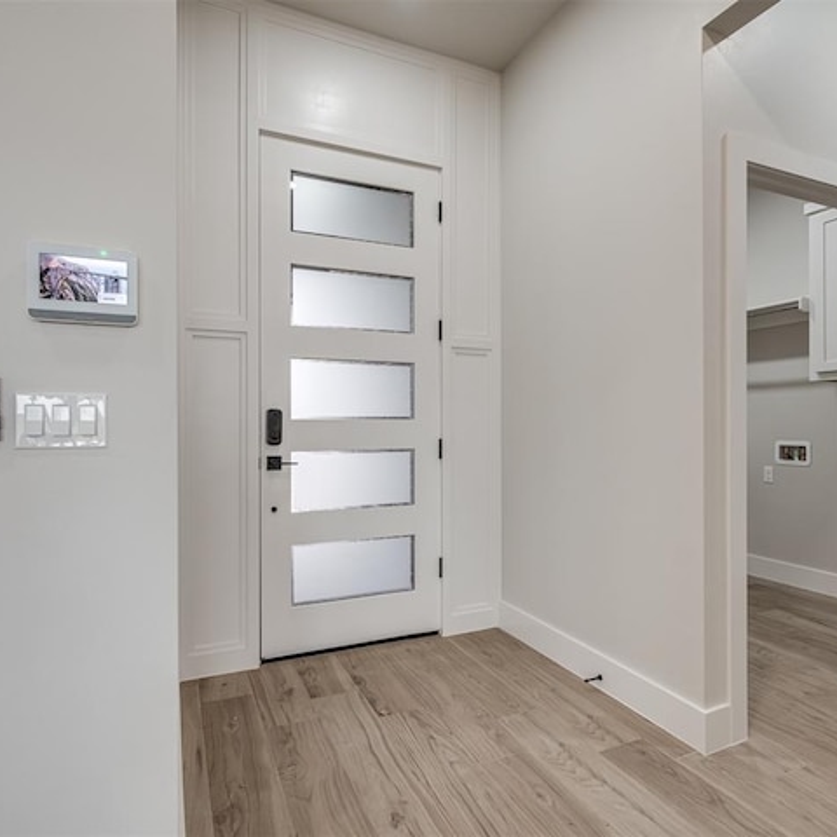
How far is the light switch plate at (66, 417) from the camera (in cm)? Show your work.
Endpoints: (15, 420), (106, 420)
Real span ≈ 19.1 cm
Span in the image = 106 − 15 = 91 px
Focal length ≈ 580 px
Depth = focal length × real span ÷ span in the image = 580 × 19.1 ÷ 91 = 121.7 cm
